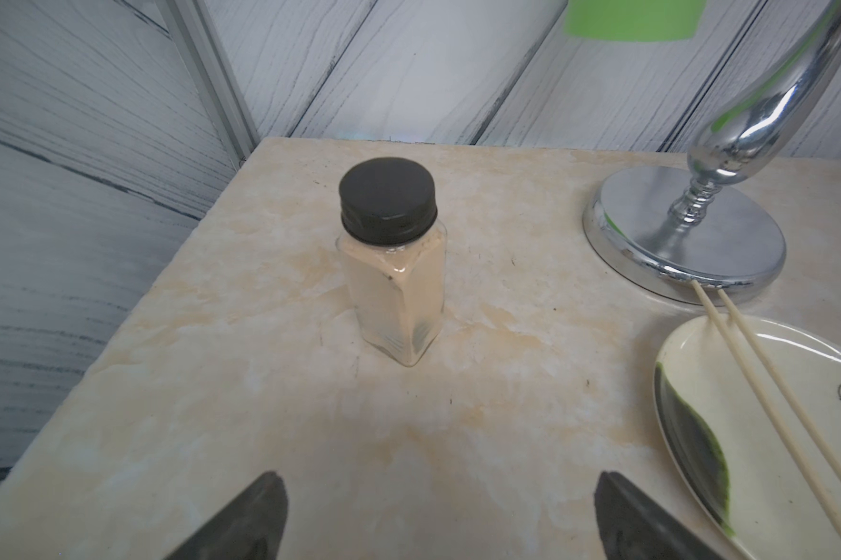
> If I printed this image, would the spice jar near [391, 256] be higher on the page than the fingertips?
Yes.
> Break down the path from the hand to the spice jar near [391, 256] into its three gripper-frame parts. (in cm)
1.7 cm left, 4.2 cm up and 6.9 cm forward.
